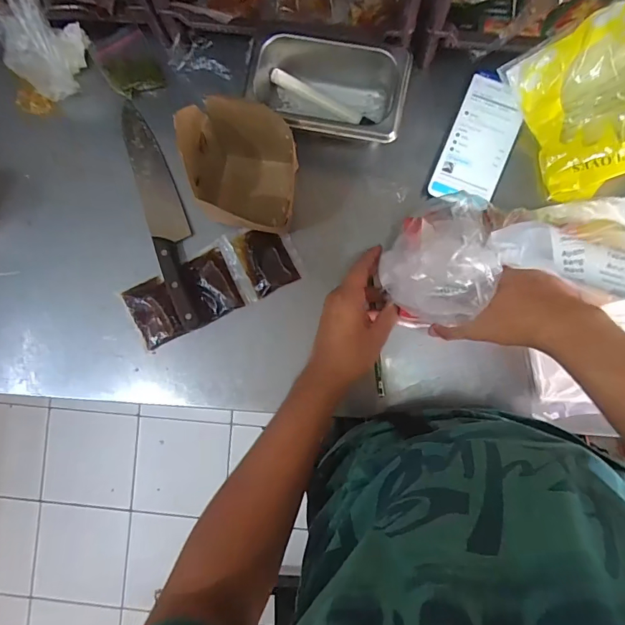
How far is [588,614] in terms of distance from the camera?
0.644 ft

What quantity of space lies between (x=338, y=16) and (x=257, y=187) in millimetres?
228

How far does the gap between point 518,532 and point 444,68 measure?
50.3 centimetres

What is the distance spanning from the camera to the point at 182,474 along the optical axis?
57.26 inches

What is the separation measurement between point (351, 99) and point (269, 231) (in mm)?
189

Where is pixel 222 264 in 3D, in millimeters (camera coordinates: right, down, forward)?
(-109, -58, 521)

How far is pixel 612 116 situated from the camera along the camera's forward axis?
451 mm

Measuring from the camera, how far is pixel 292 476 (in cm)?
36.9

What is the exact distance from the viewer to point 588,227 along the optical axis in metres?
0.45

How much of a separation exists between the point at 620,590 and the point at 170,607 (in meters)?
0.28

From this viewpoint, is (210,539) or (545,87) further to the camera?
(545,87)

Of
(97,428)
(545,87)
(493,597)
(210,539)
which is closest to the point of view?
(493,597)

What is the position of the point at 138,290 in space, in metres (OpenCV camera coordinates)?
(-0.210, -0.026, 0.523)

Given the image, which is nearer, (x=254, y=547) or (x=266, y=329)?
(x=254, y=547)

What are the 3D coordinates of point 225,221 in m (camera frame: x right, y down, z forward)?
(-0.105, -0.110, 0.519)

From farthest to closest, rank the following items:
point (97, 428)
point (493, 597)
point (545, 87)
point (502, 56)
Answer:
point (97, 428) > point (502, 56) > point (545, 87) > point (493, 597)

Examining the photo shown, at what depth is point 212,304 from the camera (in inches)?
20.49

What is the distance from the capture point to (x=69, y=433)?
1472 millimetres

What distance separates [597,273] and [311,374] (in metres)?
0.24

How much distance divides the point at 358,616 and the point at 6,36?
0.65 m

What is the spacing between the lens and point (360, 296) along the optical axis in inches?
16.93

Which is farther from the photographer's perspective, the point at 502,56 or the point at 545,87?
the point at 502,56

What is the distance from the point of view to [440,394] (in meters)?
0.51
